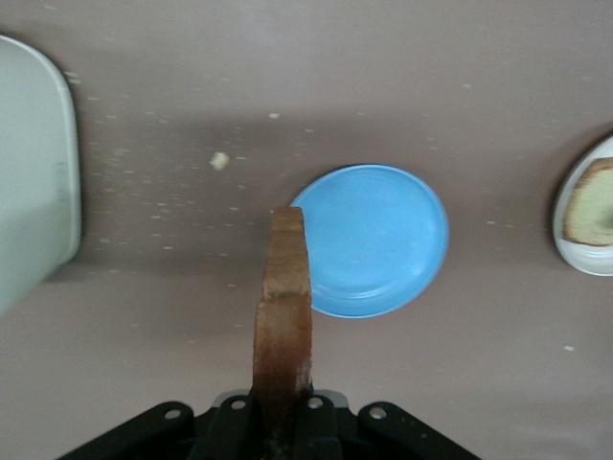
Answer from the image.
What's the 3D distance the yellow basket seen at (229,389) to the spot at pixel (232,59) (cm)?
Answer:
Not found.
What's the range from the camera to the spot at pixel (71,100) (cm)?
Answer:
35.8
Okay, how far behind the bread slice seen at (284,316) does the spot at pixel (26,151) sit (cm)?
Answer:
18.3
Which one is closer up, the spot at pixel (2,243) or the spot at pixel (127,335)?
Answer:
spot at pixel (2,243)
